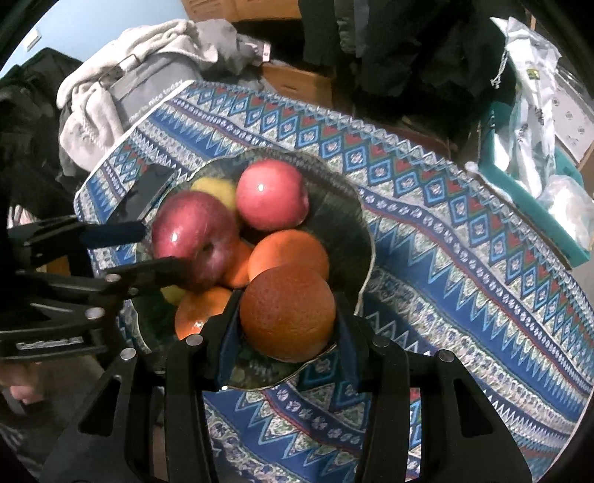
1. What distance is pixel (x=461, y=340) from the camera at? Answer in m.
Roughly 0.158 metres.
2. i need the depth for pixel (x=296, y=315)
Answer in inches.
Roughly 3.5 inches.
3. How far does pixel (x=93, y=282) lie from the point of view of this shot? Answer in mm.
Roughly 79 millimetres.
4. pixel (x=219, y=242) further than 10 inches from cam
Nope.
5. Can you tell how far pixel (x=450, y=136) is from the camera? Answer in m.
Roughly 0.499 metres.
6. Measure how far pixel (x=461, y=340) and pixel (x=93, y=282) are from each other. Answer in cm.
Roughly 28.3 centimetres.
